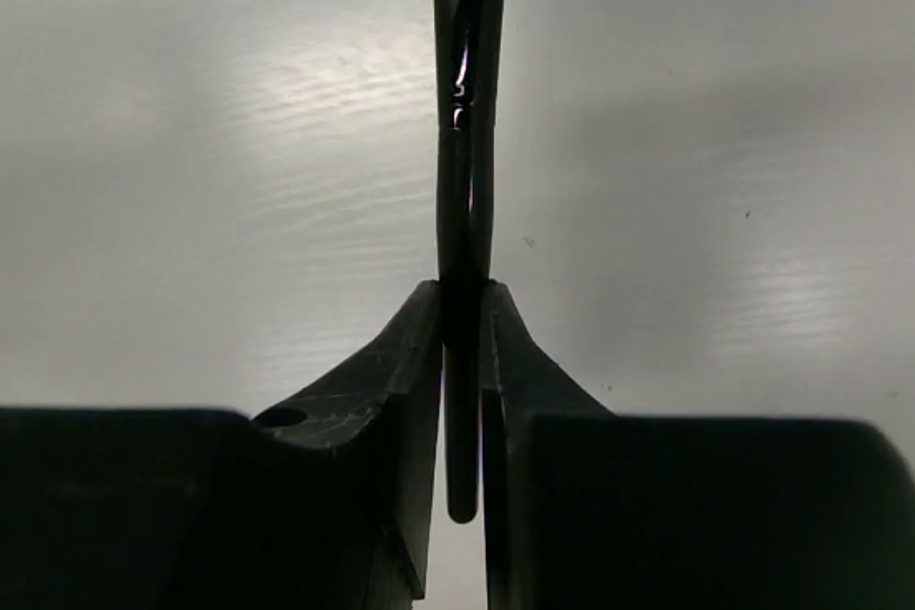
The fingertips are 3.1 inches off the table.
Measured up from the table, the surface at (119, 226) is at 0.0 inches.
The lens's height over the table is 8.6 inches.
